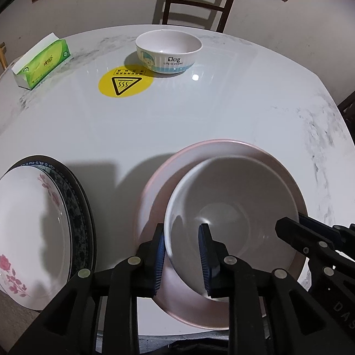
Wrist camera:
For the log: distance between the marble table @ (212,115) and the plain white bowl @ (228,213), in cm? 15.9
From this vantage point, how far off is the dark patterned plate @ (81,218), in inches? 5.9
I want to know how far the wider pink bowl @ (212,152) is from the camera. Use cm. 12.6
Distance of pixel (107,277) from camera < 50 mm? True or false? false
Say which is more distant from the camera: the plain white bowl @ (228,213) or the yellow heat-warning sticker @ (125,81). yellow heat-warning sticker
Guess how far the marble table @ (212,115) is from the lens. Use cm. 24.4
